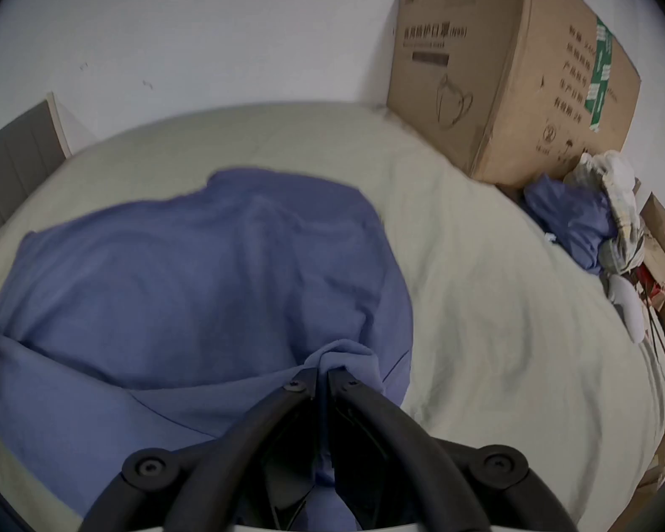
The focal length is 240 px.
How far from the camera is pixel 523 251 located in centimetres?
24.7

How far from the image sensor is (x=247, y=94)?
2.268 ft

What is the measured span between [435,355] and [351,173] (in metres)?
0.27

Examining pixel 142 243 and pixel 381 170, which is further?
pixel 381 170

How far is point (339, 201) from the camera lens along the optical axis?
0.827ft

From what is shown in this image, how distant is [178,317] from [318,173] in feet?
0.83

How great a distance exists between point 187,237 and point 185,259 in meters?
0.03

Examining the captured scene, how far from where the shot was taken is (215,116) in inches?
23.06

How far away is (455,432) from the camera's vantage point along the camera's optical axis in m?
0.12

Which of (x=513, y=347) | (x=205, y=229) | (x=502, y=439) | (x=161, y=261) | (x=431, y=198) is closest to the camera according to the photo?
(x=502, y=439)

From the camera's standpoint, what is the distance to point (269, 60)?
612mm

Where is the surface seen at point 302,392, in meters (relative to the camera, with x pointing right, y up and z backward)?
(-0.011, -0.048, -0.082)

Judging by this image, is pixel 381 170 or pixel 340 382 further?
pixel 381 170

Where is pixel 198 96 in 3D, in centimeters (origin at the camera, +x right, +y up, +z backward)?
(-49.5, 63.2, -65.3)

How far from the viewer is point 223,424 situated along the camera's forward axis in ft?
0.35

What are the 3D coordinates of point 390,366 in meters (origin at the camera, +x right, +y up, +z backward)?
(0.036, -0.062, -0.137)

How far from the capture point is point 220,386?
0.12 m

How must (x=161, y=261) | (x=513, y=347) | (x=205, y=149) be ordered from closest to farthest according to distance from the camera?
(x=513, y=347), (x=161, y=261), (x=205, y=149)

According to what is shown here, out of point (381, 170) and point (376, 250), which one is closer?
point (376, 250)

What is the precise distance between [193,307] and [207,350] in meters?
0.04

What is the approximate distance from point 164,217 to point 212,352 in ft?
0.57

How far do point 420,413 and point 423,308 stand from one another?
0.275 feet

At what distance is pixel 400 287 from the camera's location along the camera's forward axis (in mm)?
181
